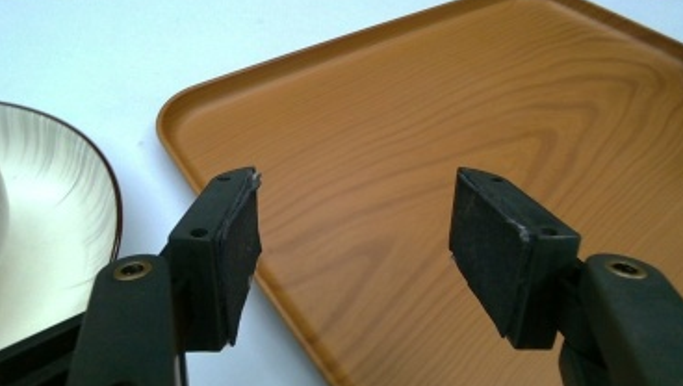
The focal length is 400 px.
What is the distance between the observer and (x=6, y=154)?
0.18 metres

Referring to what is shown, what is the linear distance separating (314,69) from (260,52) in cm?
4.5

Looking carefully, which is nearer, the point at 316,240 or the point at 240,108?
the point at 316,240

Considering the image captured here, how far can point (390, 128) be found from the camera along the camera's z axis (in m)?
0.23

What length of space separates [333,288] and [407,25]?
226 millimetres

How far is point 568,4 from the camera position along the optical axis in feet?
1.21

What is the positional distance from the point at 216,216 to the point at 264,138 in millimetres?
140

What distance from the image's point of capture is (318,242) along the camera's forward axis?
6.97 inches

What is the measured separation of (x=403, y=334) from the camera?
0.15 meters

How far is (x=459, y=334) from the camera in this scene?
0.16m

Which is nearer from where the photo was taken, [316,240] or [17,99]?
[316,240]

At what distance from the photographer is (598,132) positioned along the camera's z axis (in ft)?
0.84

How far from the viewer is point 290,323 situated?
14.4cm

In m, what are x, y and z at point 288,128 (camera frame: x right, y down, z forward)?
(-0.030, -0.035, 0.223)

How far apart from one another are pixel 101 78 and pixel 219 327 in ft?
0.74

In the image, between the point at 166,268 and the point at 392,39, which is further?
the point at 392,39

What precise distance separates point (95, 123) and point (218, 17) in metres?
0.14

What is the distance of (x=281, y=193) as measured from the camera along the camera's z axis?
19.2 cm

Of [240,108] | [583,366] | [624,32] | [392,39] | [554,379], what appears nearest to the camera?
[583,366]

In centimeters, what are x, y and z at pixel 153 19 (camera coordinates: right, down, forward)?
(-13.8, -12.7, 28.9)

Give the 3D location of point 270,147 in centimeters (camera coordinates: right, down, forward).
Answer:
(-3.8, -2.4, 21.2)

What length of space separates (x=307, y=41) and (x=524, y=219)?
25.1cm

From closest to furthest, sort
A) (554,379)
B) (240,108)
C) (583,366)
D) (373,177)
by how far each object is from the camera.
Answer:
(583,366), (554,379), (373,177), (240,108)
